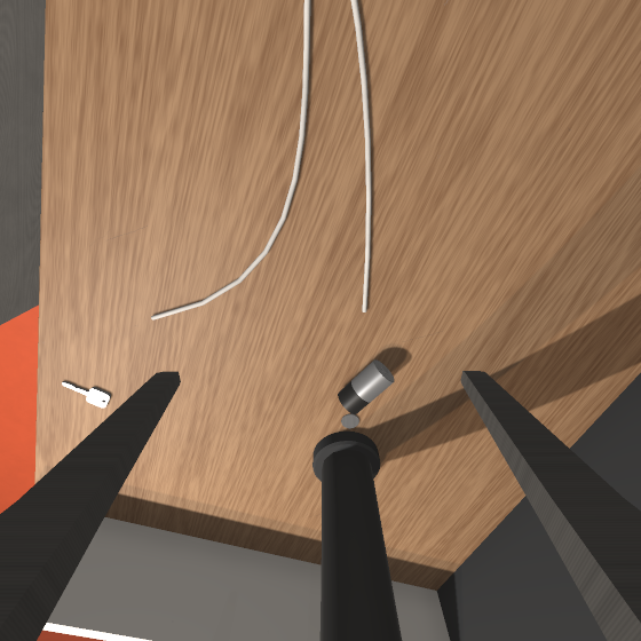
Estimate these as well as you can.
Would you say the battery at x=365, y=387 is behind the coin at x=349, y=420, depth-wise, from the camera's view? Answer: nope
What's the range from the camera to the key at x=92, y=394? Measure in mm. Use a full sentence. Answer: The camera is separated from the key at x=92, y=394 by 420 mm.
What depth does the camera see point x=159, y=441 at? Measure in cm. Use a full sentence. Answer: The depth of point x=159, y=441 is 45.8 cm.
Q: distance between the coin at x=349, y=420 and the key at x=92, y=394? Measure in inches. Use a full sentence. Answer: The vector from the coin at x=349, y=420 to the key at x=92, y=394 has a length of 12.6 in.
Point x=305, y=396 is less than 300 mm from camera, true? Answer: nope
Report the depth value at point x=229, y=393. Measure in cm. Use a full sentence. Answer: From the viewpoint of this photo, point x=229, y=393 is 42.4 cm away.
